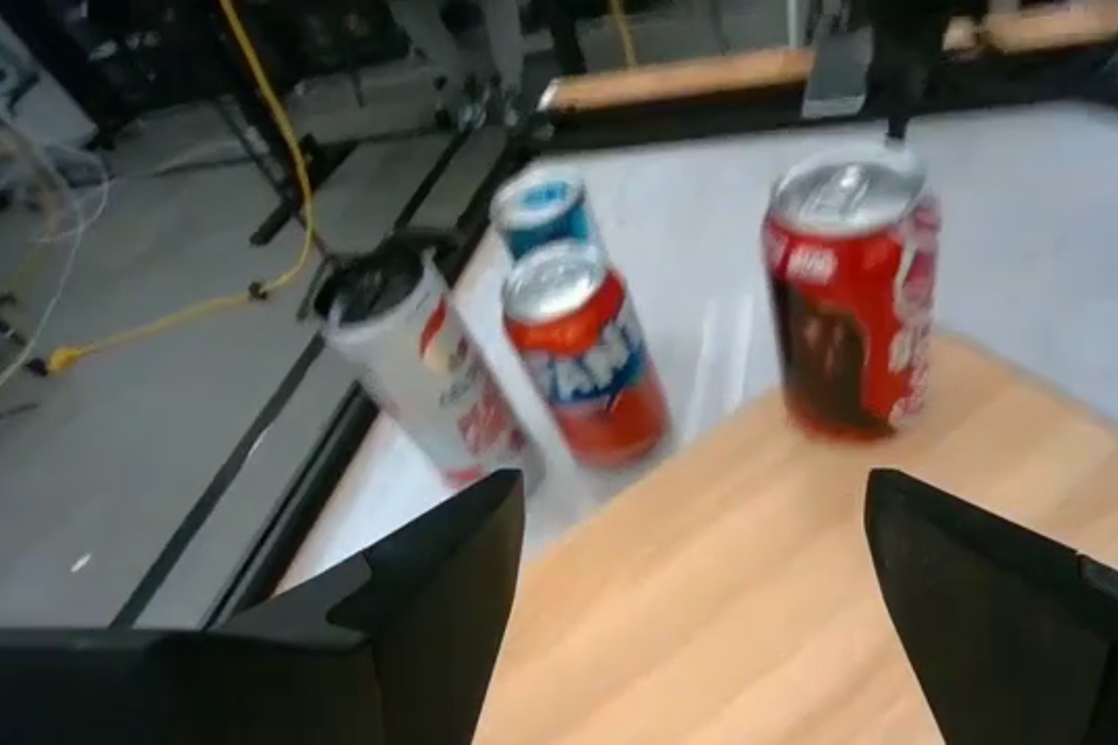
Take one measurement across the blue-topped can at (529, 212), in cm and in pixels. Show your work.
Real size ≈ 5.2 cm
Edges: (491, 218), (587, 203)
Apparent size = √((587 − 491)² + (218 − 203)²) = 97 px
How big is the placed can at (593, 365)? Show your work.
Real size ≈ 12.7 cm
Edges: (536, 251), (639, 457)
Apparent size = √((639 − 536)² + (457 − 251)²) = 230 px
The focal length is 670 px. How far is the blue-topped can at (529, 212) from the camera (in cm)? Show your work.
Depth = focal length × real size ÷ apparent size = 670 × 5.2 ÷ 97 = 35.9 cm
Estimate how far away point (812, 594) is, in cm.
27.0
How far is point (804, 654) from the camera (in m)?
0.255
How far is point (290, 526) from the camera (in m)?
0.416
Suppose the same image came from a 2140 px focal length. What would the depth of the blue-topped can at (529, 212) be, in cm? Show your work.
Depth = focal length × real size ÷ apparent size = 2140 × 5.2 ÷ 97 = 114.7 cm
